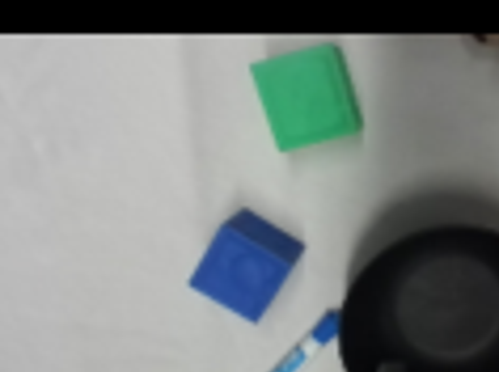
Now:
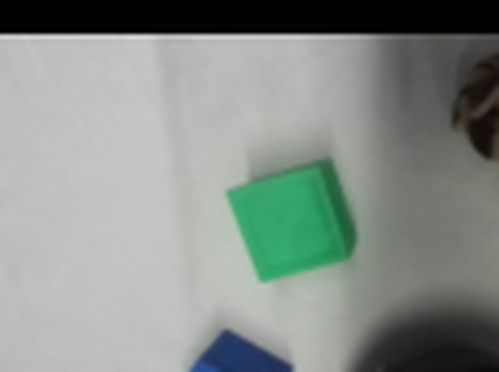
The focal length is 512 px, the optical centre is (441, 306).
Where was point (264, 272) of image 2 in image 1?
[282, 142]
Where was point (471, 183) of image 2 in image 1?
[467, 73]
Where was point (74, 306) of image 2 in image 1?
[108, 183]
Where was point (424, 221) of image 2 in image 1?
[424, 109]
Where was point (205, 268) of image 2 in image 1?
[226, 149]
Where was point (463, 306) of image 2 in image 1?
[458, 191]
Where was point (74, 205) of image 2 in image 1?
[107, 85]
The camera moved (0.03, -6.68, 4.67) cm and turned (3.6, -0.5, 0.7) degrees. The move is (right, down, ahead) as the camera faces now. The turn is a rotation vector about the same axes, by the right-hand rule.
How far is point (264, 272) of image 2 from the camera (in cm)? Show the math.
Same point in image 1: (282, 142)
Lens distortion: small
With the camera's turn undone = (282, 142) rotated by (-3.6, 0.5, -0.7) degrees = (288, 179)
Disparity in y = 179 - 272 = -93 px
Pixels from centre = 179 - 306 = -127 px
Depth = (focal length * move down - pixels from centre * move ahead) / disparity = (512 * (-6.68) - (-127) * 4.67) / (-93) = (-3420.16 - (-593.09)) / (-93) = -2827.07 / (-93) = 30.4 cm
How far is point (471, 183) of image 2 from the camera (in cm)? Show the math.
Same point in image 1: (467, 73)
Lens distortion: small
With the camera's turn undone = (467, 73) rotated by (-3.6, 0.5, -0.7) degrees = (468, 110)
Disparity in y = 110 - 183 = -73 px
Pixels from centre = 110 - 306 = -196 px
Depth = (focal length * move down - pixels from centre * move ahead) / disparity = (512 * (-6.68) - (-196) * 4.67) / (-73) = (-3420.16 - (-915.32)) / (-73) = -2504.84 / (-73) = 34.3 cm
